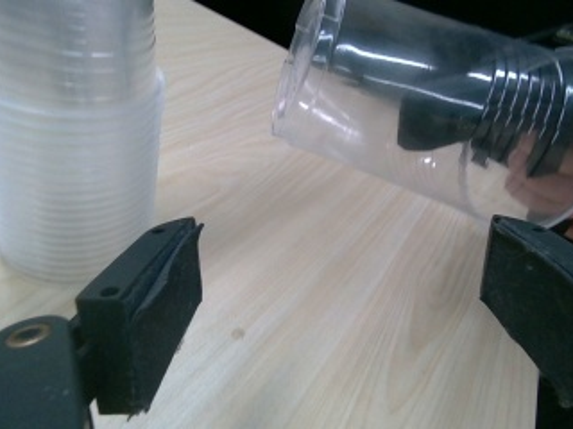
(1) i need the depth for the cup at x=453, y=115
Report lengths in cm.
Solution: 12.6
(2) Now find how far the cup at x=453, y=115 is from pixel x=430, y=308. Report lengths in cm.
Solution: 15.5
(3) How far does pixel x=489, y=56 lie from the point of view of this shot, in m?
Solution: 0.126
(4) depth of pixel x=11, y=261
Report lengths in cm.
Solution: 18.4
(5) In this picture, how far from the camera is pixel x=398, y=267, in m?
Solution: 0.265
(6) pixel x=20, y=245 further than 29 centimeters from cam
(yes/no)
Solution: No
